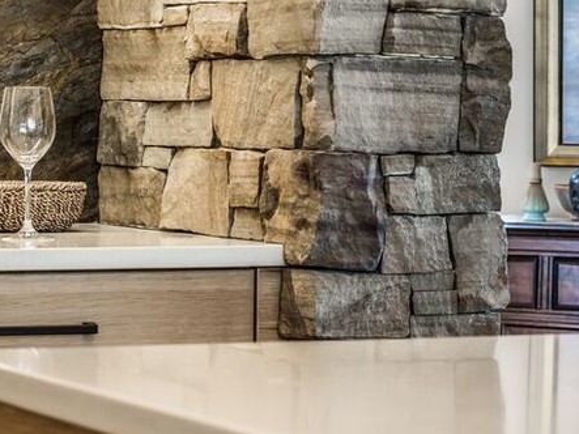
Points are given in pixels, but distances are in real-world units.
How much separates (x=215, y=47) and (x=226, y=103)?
0.10m

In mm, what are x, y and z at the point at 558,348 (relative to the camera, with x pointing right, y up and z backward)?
(249, -122, -1602)

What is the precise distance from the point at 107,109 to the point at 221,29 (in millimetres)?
447

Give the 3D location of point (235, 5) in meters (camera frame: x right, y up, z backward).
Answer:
(-0.09, 0.35, -2.85)

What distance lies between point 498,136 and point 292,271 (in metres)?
0.43

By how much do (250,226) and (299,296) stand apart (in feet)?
0.57

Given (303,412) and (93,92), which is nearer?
(303,412)

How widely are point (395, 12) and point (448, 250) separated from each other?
1.31ft

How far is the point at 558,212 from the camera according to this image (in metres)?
4.71

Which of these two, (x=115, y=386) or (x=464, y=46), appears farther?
(x=464, y=46)

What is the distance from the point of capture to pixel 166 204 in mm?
3055

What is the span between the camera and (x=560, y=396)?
128 centimetres

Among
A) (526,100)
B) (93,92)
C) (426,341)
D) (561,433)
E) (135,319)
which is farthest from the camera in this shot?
(526,100)

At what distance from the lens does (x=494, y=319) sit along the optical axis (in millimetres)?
2888

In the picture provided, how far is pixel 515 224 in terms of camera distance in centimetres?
414

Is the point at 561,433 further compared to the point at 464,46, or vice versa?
the point at 464,46

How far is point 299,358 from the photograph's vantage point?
4.86 ft

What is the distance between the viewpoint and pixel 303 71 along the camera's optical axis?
2693 millimetres

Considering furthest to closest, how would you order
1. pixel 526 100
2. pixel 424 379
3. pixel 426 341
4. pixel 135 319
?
1. pixel 526 100
2. pixel 135 319
3. pixel 426 341
4. pixel 424 379

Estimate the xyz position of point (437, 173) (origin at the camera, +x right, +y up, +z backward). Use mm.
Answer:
(239, 71, -2794)

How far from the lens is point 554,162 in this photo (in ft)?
15.2

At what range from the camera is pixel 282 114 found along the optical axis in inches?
107

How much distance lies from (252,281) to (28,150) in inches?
17.5
